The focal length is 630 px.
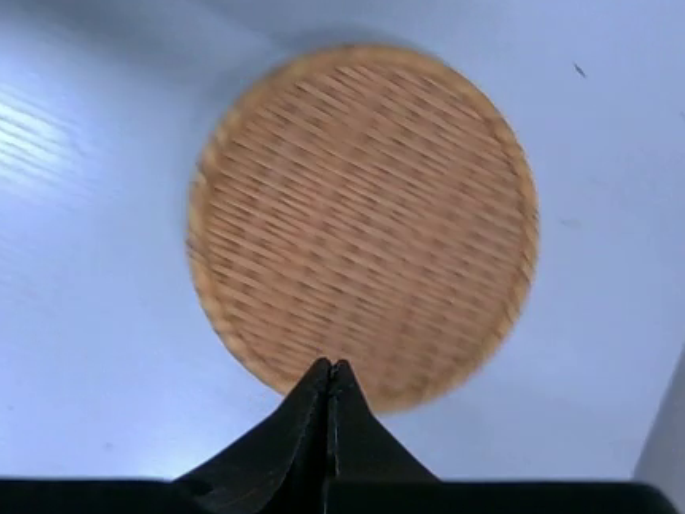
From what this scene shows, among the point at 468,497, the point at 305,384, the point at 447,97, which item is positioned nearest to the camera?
the point at 468,497

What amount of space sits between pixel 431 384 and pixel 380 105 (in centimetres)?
14.1

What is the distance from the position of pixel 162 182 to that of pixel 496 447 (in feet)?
0.758

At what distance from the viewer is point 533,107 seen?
34.6 cm

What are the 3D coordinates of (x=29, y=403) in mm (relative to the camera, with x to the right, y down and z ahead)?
(-144, 67, 284)

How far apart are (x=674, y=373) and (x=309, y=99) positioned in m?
0.282

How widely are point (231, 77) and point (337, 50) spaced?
52mm

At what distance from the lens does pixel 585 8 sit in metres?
0.351

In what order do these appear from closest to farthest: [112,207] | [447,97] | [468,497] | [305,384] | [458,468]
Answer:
1. [468,497]
2. [305,384]
3. [112,207]
4. [447,97]
5. [458,468]

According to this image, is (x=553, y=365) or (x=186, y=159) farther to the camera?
(x=553, y=365)

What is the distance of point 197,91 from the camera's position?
0.974 ft

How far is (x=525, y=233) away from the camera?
32.5 cm

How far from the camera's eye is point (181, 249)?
299 mm

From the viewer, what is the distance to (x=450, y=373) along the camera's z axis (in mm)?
319

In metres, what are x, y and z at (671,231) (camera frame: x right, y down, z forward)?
(0.201, -0.016, 0.376)

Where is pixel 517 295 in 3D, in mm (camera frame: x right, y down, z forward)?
(92, 20, 326)

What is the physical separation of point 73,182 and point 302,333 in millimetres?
125

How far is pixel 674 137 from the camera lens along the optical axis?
14.66 inches

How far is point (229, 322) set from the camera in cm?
28.5

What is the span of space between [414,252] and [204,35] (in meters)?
0.144

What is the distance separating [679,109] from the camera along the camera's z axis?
0.372 meters

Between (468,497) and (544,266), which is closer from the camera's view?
(468,497)

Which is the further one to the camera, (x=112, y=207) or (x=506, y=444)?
(x=506, y=444)
